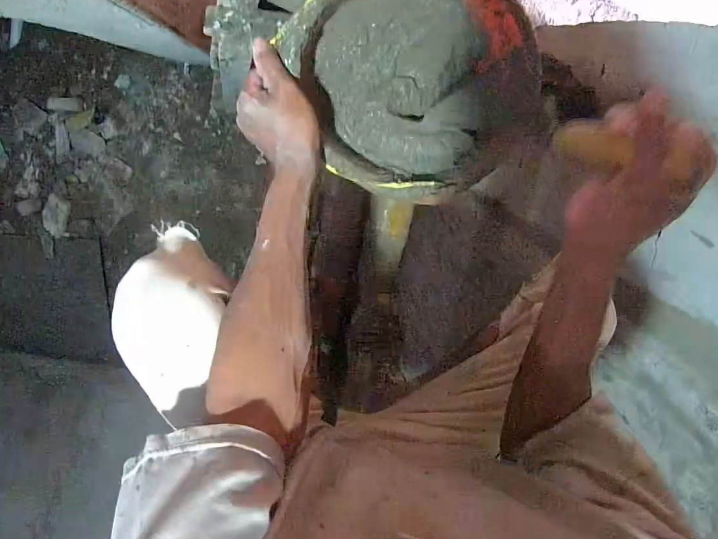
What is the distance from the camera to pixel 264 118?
0.354 m

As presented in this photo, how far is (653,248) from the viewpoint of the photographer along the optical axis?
0.586 m

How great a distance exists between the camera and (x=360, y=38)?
1.325ft

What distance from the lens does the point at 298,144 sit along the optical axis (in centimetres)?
35.7

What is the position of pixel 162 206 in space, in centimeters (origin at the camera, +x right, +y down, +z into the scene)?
(-104.0, -31.7, 190.8)

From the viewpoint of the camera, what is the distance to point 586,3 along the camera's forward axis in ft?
6.058

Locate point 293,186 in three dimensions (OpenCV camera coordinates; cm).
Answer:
(-6.0, -7.5, 35.4)

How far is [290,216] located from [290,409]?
0.532 ft

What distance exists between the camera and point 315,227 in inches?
25.74

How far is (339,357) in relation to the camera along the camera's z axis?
2.279 ft

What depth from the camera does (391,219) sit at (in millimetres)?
661

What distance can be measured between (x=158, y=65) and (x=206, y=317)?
178.9 centimetres

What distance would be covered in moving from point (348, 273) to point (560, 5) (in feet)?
7.650

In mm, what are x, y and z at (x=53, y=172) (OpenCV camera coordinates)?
(-1566, -458, 1547)

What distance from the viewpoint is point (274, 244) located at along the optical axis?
32.8cm
